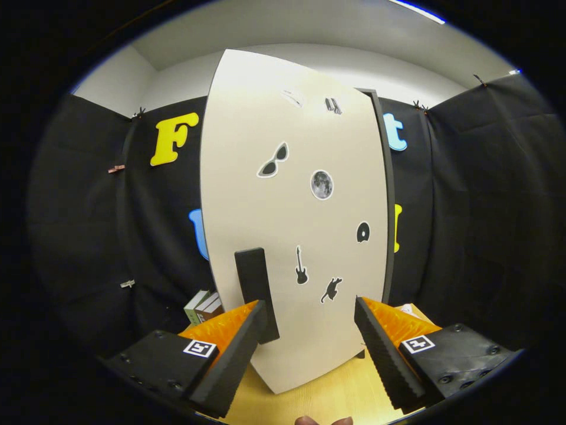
Is the point at (439,131) at less than 0.5 m from the camera? No.
What distance is the point at (153,210) from the camera at? It's about 0.769 m away.
Camera distance of the point at (469,222)? Close to 0.575 m.
